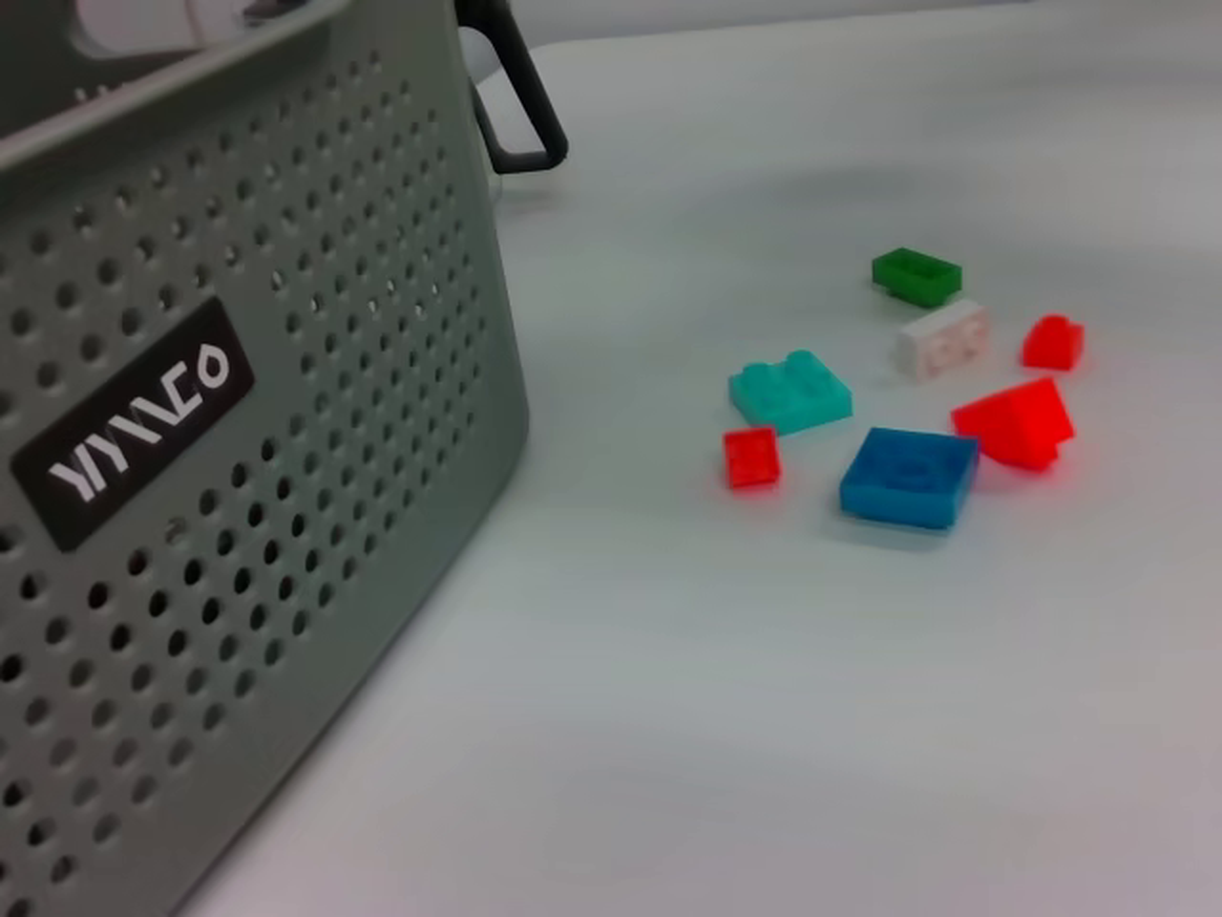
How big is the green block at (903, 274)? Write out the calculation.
True size ≈ 3.3 cm
Opposite edges: (874, 265), (957, 291)
Size in pixels = √((957 − 874)² + (291 − 265)²) = 87 px
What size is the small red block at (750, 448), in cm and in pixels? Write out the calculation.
True size ≈ 1.6 cm
Opposite edges: (748, 430), (755, 483)
Size in pixels = √((755 − 748)² + (483 − 430)²) = 53 px
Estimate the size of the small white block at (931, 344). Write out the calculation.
True size ≈ 3.3 cm
Opposite edges: (898, 362), (987, 317)
Size in pixels = √((987 − 898)² + (362 − 317)²) = 100 px
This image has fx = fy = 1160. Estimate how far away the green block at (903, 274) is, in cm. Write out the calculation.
Depth = focal length × true size ÷ size in pixels = 1160 × 3.3 ÷ 87 = 44.0 cm
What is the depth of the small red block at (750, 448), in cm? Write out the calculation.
Depth = focal length × true size ÷ size in pixels = 1160 × 1.6 ÷ 53 = 35.0 cm
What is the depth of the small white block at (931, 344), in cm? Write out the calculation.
Depth = focal length × true size ÷ size in pixels = 1160 × 3.3 ÷ 100 = 38.3 cm
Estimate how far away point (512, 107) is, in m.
0.754
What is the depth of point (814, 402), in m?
0.376
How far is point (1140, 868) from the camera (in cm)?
22.6
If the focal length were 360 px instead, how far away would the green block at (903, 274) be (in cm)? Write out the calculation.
Depth = focal length × true size ÷ size in pixels = 360 × 3.3 ÷ 87 = 13.7 cm
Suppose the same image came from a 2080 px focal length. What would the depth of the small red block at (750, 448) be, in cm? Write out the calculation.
Depth = focal length × true size ÷ size in pixels = 2080 × 1.6 ÷ 53 = 62.8 cm
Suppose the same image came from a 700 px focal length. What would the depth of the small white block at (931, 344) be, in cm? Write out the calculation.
Depth = focal length × true size ÷ size in pixels = 700 × 3.3 ÷ 100 = 23.1 cm
